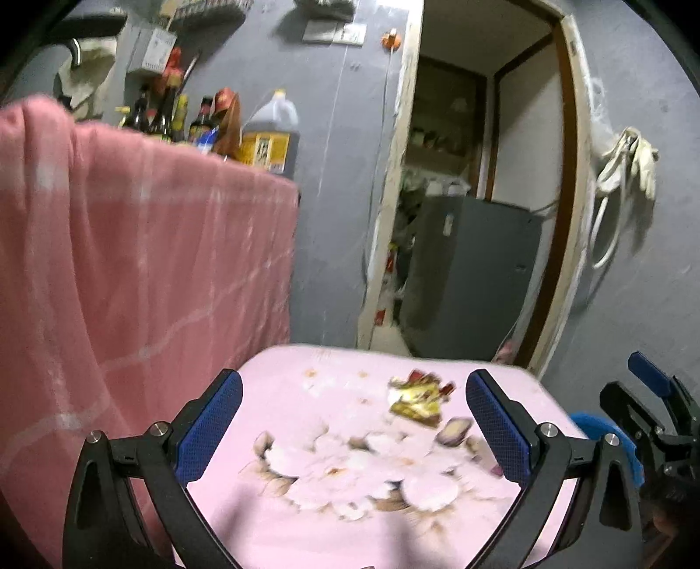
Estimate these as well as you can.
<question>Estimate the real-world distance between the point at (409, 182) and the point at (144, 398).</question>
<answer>I'd say 1887 mm.</answer>
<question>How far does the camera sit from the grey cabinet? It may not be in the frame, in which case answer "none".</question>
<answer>1094 mm.</answer>
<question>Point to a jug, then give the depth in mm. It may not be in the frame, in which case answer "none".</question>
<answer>(271, 135), 517 mm</answer>
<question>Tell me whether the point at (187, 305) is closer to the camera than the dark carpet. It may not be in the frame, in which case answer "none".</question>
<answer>none</answer>
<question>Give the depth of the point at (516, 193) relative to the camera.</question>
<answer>1324 mm from the camera.</answer>
